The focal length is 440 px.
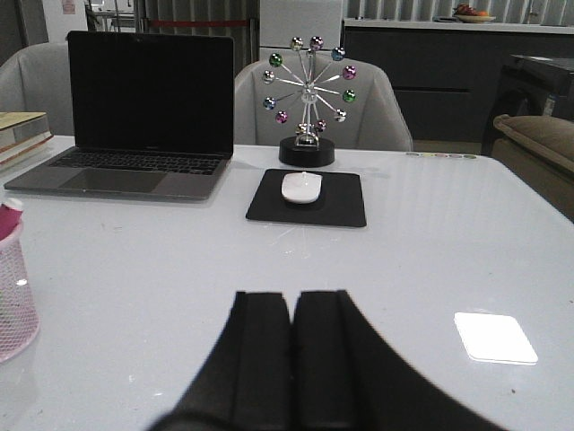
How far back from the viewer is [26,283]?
0.358m

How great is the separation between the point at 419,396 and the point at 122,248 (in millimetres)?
488

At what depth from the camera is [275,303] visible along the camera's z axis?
0.110 m

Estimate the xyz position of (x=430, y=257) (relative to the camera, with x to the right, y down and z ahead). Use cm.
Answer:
(17.0, 6.1, 51.7)

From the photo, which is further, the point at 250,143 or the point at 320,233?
the point at 250,143

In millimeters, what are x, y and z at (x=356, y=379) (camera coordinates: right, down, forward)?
(14, 33, 84)

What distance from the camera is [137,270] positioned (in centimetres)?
47.5

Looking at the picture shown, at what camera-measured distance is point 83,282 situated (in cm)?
45.3

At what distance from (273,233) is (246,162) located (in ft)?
0.903

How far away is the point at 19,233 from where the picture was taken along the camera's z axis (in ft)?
1.124

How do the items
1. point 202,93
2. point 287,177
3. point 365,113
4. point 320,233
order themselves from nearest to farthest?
1. point 320,233
2. point 287,177
3. point 202,93
4. point 365,113

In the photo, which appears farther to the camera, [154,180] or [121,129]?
[121,129]

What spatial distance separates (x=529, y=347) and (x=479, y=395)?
82 mm

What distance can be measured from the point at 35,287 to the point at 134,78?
47.0 cm

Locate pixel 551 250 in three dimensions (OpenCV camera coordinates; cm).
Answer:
(32.1, 5.5, 53.6)

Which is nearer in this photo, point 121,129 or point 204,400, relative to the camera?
point 204,400

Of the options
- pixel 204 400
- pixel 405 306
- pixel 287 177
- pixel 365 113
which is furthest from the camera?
pixel 365 113

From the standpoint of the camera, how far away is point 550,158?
128.6 cm

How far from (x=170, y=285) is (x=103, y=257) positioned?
0.101 metres

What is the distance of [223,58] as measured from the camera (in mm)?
777

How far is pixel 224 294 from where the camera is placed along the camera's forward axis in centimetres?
43.9

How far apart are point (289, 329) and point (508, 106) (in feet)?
6.687

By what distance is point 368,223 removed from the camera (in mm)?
595
